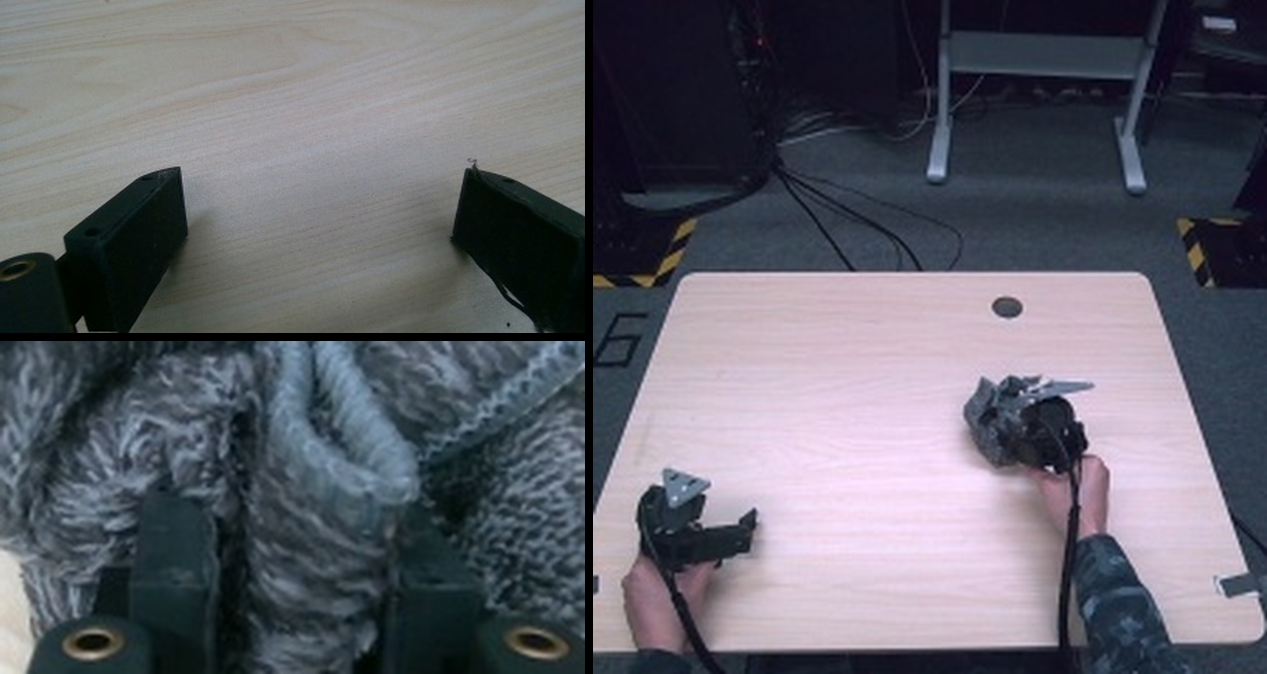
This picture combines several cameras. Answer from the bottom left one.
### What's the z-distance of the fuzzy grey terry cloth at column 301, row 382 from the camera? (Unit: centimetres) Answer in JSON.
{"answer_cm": 8}

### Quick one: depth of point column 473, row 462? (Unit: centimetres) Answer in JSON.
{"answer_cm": 10}

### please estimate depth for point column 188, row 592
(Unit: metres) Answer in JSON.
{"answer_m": 0.07}

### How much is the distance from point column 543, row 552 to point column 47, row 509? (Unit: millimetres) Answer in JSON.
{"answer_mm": 63}

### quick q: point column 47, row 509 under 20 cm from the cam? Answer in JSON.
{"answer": true}

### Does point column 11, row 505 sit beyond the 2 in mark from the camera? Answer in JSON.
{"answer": true}

